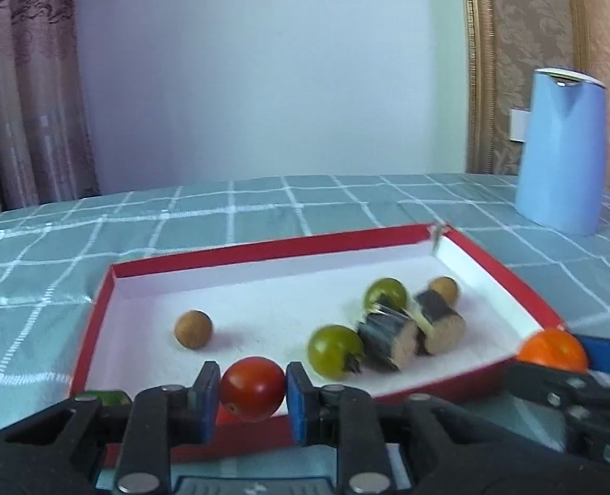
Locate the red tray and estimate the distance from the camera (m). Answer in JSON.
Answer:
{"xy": [266, 252], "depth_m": 0.345}

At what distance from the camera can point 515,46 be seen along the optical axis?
87.8 centimetres

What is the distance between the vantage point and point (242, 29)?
104.0 centimetres

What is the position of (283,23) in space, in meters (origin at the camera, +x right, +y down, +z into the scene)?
(-0.046, -0.659, 1.025)

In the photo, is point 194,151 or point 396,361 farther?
point 194,151

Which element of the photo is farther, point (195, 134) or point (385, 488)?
point (195, 134)

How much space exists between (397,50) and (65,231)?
38.73 inches

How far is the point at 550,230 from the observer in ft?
1.596

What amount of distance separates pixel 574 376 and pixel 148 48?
130.8 centimetres

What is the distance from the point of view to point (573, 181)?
0.465m

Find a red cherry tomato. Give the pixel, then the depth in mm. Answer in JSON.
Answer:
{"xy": [253, 388], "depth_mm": 135}

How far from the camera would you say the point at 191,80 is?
1110mm

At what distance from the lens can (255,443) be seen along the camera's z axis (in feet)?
0.583

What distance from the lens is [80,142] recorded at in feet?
3.852

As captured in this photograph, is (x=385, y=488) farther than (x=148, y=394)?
No

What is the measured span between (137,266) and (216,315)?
0.085m

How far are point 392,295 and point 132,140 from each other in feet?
3.893

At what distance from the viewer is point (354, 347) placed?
22.7 cm

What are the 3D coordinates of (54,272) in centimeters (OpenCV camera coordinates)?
(-26.8, 2.3, 36.2)
